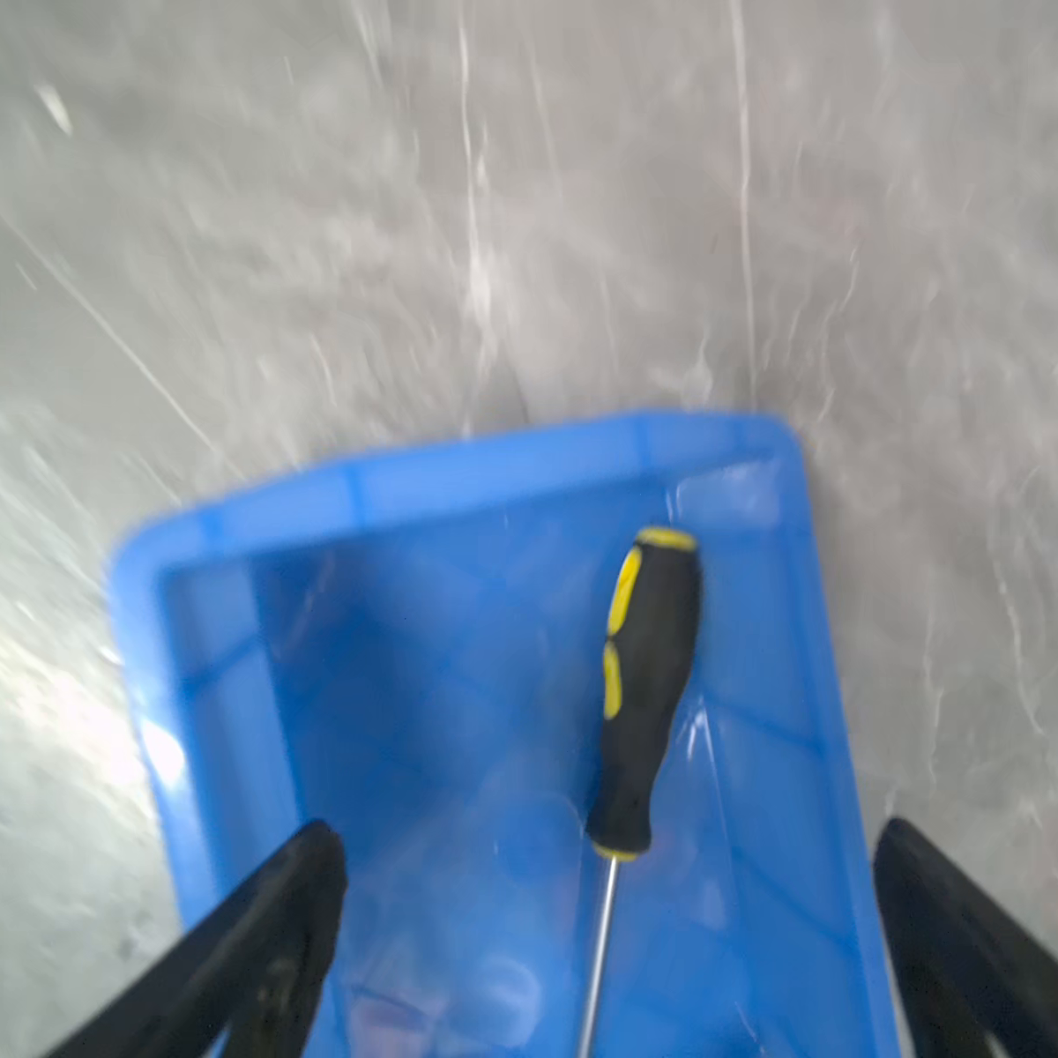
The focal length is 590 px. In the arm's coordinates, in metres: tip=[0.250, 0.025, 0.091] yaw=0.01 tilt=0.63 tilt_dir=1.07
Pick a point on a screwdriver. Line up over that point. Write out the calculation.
Screwdriver: at (659, 585)
Going straight down, the gripper lands at: (499, 719)
Offset right in the image: about 0.040 m
Offset up in the image: about 0.036 m
Image right, in the arm's axes = (cos(yaw), sin(yaw)) = (cos(0.01), sin(0.01)) = (1.000, 0.010)
Image up, in the arm's axes = (-sin(yaw), cos(yaw)) = (-0.010, 1.000)
Move = offset right * image right + offset up * image up = 0.040 * (1.000, 0.010) + 0.036 * (-0.010, 1.000) = (0.040, 0.036) m
Target = tip + move = (0.250, 0.025) + (0.040, 0.036) = (0.290, 0.061) m
Distance to move = sqrt(0.040^2 + 0.036^2) = 0.054 m
Lined up before the move (within 0.02 m)? 0.054 >= 0.02, so no
